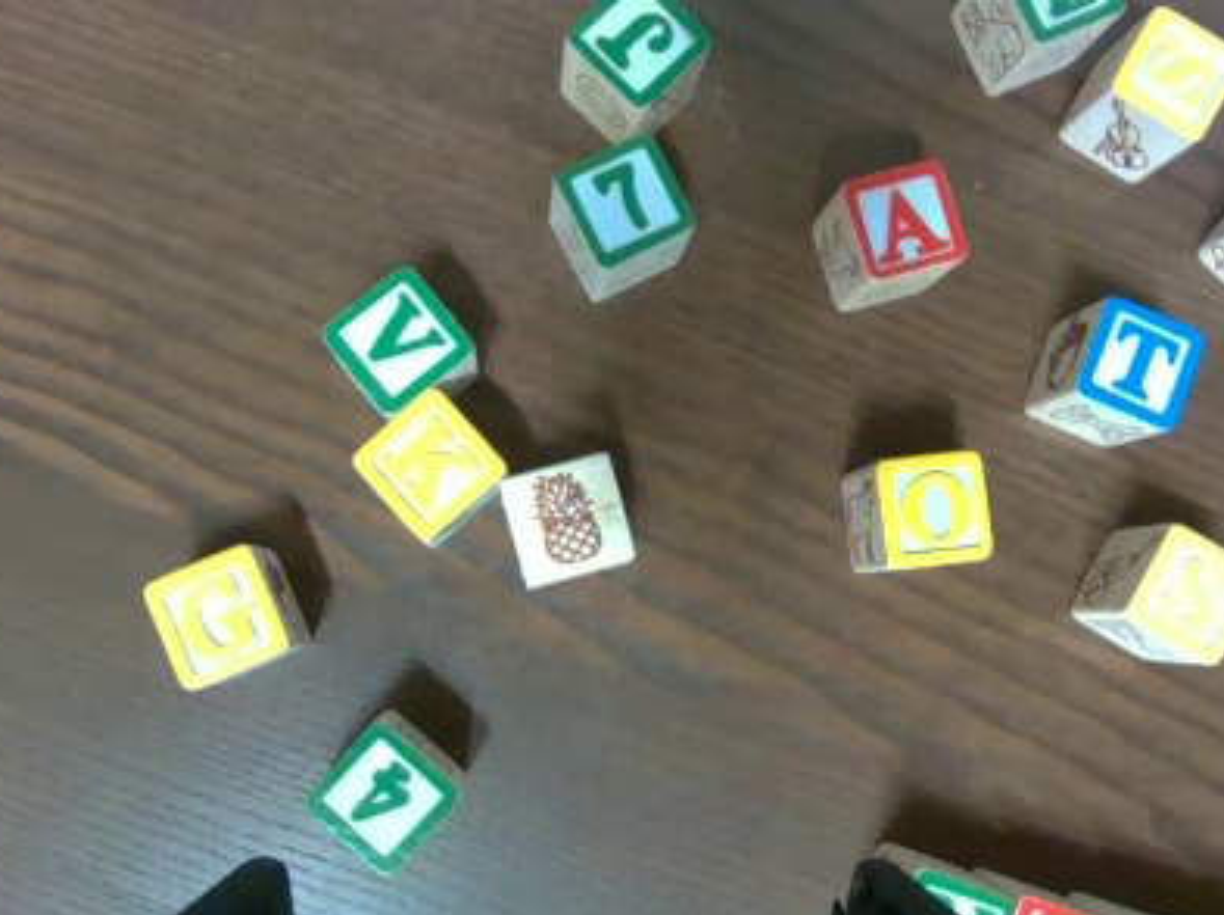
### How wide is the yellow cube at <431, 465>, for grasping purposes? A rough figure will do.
3cm

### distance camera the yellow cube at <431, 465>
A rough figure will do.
27cm

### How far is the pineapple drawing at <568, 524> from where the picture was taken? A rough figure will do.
27cm

